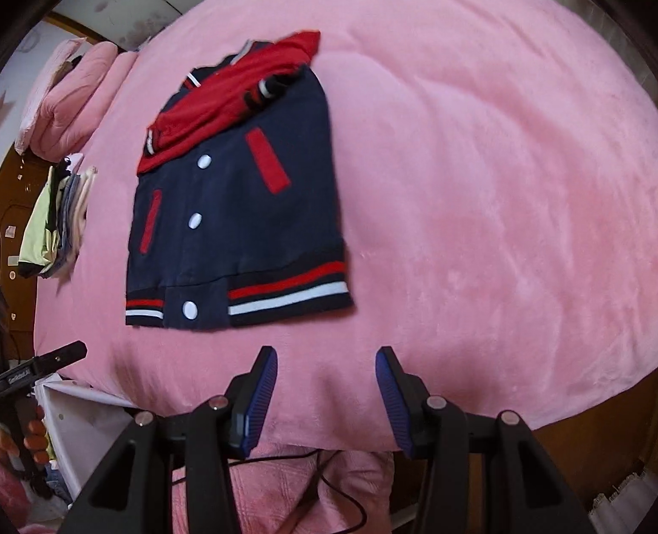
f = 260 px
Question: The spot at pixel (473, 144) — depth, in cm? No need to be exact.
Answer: About 17 centimeters.

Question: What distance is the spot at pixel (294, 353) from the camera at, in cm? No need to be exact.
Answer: About 19 centimeters.

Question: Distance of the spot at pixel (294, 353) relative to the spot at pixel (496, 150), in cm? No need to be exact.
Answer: About 23 centimeters.

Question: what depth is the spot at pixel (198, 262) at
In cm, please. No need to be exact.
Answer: About 23 centimeters.

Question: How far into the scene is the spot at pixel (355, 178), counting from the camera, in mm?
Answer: About 193 millimeters.

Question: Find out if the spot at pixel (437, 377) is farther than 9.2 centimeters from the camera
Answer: Yes.

